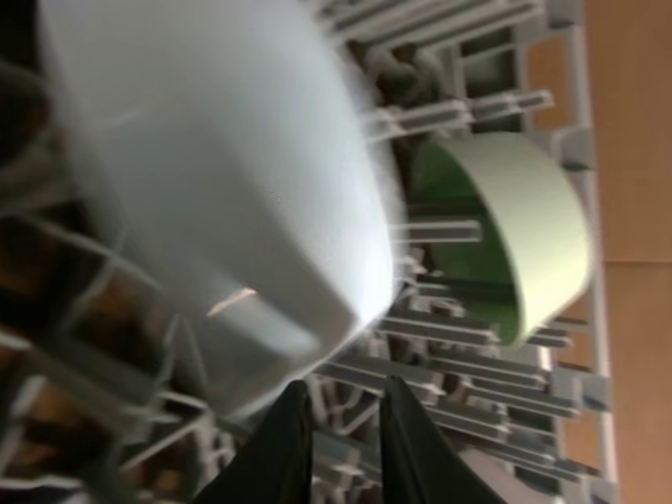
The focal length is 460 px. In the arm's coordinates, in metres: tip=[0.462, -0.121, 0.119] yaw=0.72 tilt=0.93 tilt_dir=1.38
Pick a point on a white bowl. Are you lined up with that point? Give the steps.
White bowl: pixel (216, 182)
Going straight down, the gripper lands at: (118, 356)
Gap right in the image ≈ 0.007 m
Gap up in the image ≈ 0.061 m
Image right, in the arm's axes = (cos(yaw), sin(yaw)) = (cos(0.72), sin(0.72)) = (0.752, 0.659)
Image up, in the arm's axes = (-sin(yaw), cos(yaw)) = (-0.659, 0.752)
Move = gap right × image right + gap up × image up = 0.007 × (0.752, 0.659) + 0.061 × (-0.659, 0.752) = (-0.035, 0.050) m
Target = tip + move = (0.462, -0.121) + (-0.035, 0.050) = (0.427, -0.071) m
Distance to move = √((-0.035)² + 0.050²) = 0.061 m
Lined up (within 0.02 m)? 0.061 ≥ 0.02, so no
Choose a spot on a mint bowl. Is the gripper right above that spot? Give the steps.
Mint bowl: pixel (525, 223)
Going straight down, the gripper lands at: (118, 356)
Gap right in the image ≈ 0.132 m
Gap up in the image ≈ 0.057 m
Image right, in the arm's axes = (cos(yaw), sin(yaw)) = (cos(0.72), sin(0.72)) = (0.752, 0.659)
Image up, in the arm's axes = (-sin(yaw), cos(yaw)) = (-0.659, 0.752)
Move = gap right × image right + gap up × image up = 0.132 × (0.752, 0.659) + 0.057 × (-0.659, 0.752) = (0.062, 0.130) m
Target = tip + move = (0.462, -0.121) + (0.062, 0.130) = (0.524, 0.009) m
Distance to move = √(0.062² + 0.130²) = 0.144 m
Lined up (within 0.02 m)? 0.144 ≥ 0.02, so no
